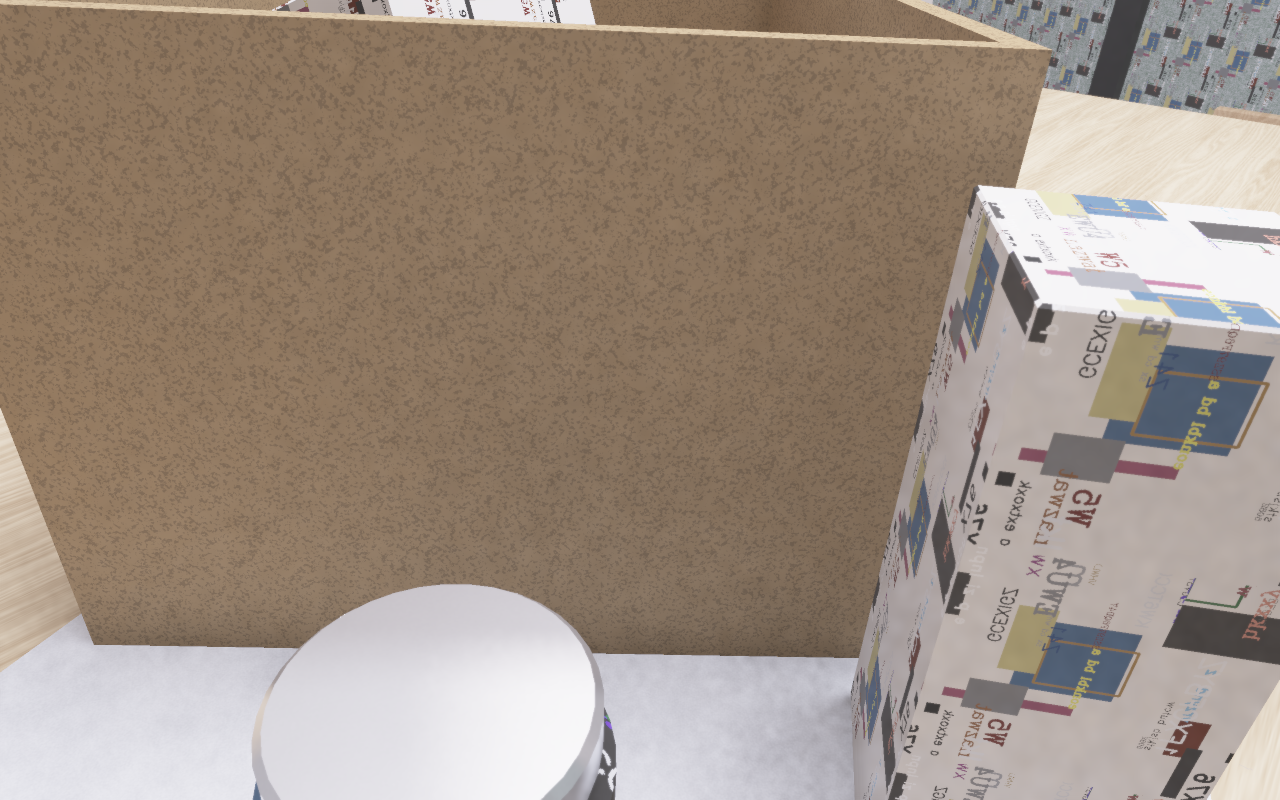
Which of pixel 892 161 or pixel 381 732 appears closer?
pixel 381 732

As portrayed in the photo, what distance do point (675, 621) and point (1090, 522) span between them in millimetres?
174

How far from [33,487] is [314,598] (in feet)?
0.318

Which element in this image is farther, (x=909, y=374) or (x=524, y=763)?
(x=909, y=374)

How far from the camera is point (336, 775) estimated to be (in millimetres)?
159

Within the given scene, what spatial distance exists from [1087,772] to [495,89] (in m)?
0.226

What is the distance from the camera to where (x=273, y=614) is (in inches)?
12.39

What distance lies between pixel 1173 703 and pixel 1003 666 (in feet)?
0.124

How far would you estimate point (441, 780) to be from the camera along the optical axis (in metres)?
0.159

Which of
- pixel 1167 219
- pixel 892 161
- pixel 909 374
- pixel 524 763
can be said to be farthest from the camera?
pixel 909 374

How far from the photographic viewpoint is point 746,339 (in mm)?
260

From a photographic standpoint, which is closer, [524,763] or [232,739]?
[524,763]

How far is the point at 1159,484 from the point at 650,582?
0.179 m

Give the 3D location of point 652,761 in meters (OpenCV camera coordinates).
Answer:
(0.004, 0.121, 0.288)

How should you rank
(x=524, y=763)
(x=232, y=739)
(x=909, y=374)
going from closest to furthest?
(x=524, y=763)
(x=909, y=374)
(x=232, y=739)

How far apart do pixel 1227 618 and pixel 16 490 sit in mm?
466

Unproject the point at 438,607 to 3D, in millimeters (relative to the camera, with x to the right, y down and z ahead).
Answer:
(-46, 48, 197)

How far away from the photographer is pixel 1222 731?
0.196 meters

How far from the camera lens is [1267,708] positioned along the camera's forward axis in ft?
1.048

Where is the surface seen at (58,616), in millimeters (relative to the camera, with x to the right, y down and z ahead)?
(-225, 84, 333)

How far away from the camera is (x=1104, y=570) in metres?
0.181

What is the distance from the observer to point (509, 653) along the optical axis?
186 millimetres

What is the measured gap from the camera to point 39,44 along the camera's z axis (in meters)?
0.215
